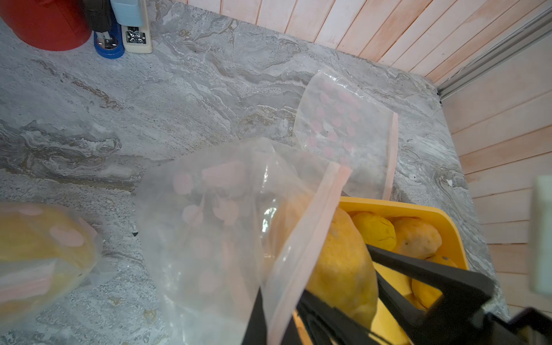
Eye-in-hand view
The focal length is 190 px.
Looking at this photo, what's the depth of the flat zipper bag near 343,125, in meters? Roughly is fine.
Maybe 0.41 m.
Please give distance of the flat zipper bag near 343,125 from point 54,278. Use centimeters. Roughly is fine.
Looks like 45 cm.
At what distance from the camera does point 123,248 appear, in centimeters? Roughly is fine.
It's 24 cm away.
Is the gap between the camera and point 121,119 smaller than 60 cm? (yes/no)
yes
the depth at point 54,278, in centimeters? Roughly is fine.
15 cm from the camera.
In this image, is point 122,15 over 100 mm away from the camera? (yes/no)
yes
